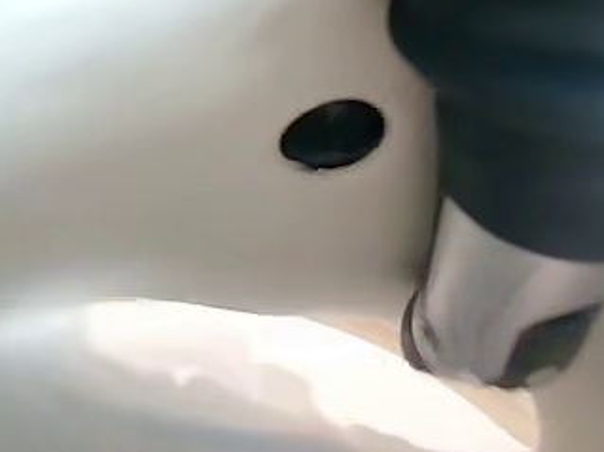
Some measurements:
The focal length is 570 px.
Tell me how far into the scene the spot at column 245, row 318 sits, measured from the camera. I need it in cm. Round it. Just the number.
13
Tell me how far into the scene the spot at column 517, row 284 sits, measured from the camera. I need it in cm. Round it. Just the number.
9
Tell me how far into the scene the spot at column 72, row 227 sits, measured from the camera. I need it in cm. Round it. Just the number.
10
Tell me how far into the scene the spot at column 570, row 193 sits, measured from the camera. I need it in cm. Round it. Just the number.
7
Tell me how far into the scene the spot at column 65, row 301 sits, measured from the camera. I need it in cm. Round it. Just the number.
12
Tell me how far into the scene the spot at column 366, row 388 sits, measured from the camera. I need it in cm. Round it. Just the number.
16
